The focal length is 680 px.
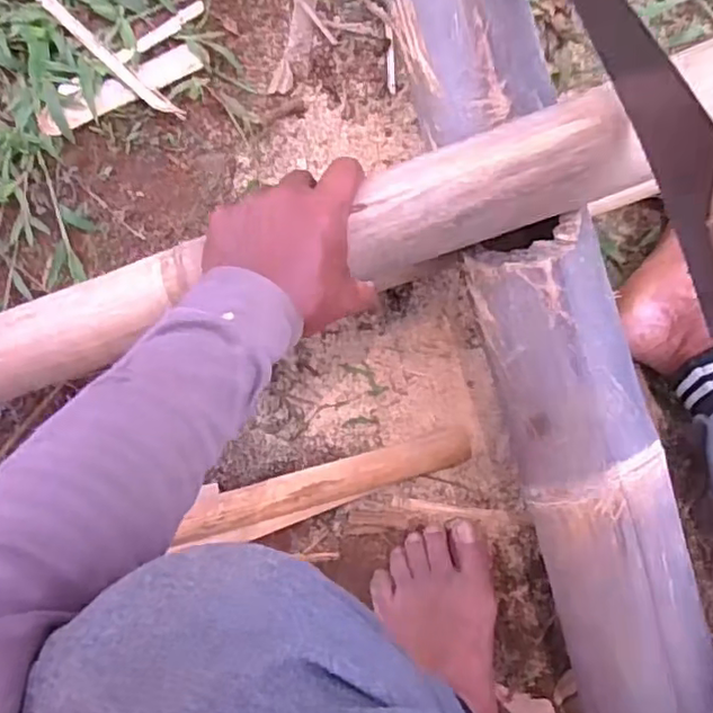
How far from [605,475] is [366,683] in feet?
0.897

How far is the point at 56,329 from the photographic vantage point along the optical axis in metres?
0.475

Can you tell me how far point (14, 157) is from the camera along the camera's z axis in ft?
2.019

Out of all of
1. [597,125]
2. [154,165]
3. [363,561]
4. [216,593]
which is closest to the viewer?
[216,593]

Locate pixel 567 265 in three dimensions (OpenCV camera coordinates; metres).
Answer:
(0.143, -0.061, 0.474)

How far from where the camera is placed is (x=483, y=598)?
0.531 m

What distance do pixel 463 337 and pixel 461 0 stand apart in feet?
0.855

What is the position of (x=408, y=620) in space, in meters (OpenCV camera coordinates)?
(0.043, 0.218, 0.545)

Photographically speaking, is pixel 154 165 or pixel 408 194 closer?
pixel 408 194

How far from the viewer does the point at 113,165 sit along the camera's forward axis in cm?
63.3

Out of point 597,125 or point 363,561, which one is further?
point 363,561

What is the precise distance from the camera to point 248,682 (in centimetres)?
19.9

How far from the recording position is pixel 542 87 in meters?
0.489

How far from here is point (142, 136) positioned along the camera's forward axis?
0.635m

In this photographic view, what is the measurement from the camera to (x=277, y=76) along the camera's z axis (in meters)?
0.657

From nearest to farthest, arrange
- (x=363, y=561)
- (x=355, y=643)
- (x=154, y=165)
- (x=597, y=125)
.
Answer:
(x=355, y=643)
(x=597, y=125)
(x=363, y=561)
(x=154, y=165)

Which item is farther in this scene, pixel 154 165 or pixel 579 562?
pixel 154 165

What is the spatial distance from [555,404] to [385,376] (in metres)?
0.177

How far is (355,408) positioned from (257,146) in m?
0.260

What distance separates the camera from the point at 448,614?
1.747ft

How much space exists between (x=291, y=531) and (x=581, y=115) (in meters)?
0.387

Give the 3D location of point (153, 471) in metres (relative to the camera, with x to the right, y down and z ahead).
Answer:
(-0.094, 0.054, 0.309)

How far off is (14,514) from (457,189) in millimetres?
322
